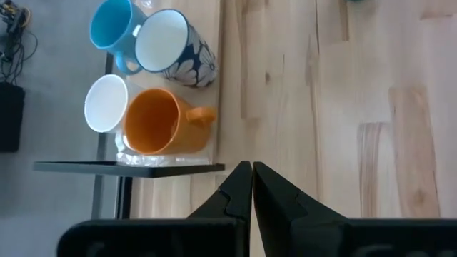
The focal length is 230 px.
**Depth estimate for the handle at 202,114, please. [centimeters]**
28.0 cm

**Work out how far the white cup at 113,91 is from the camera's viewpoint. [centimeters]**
33.2 cm

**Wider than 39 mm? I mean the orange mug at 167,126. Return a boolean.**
true

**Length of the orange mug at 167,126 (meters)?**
0.120 m

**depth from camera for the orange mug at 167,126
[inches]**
14.4 in

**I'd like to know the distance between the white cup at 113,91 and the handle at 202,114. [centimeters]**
14.9 cm

